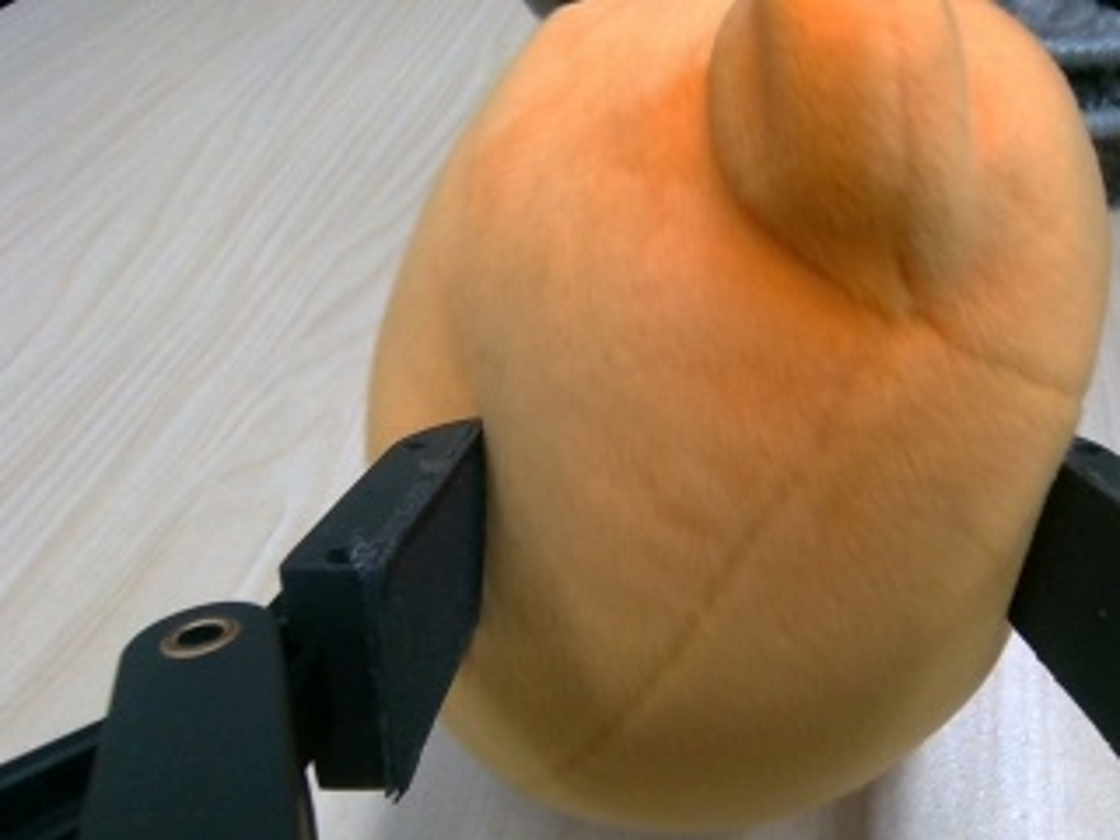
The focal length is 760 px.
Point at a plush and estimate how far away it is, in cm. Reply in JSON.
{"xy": [747, 299], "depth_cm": 7.0}
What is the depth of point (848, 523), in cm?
7.3
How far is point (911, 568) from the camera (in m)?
0.075
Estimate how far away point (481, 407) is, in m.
0.088
